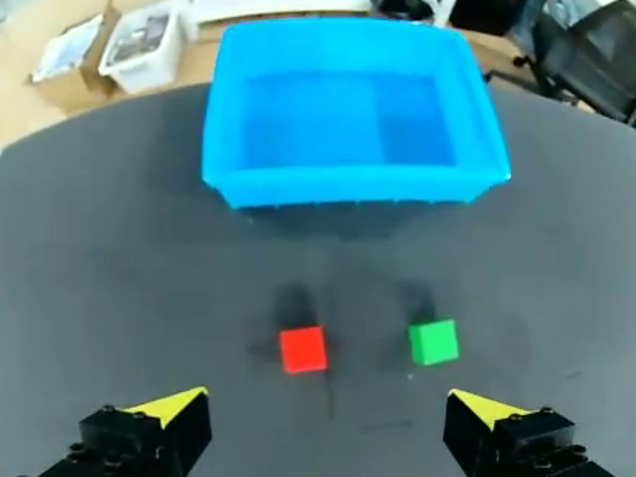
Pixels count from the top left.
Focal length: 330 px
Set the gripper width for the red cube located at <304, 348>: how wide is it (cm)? 3.2
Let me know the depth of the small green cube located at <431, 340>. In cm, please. 23.6
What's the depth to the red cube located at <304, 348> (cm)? 23.0
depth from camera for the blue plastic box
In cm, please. 28.8
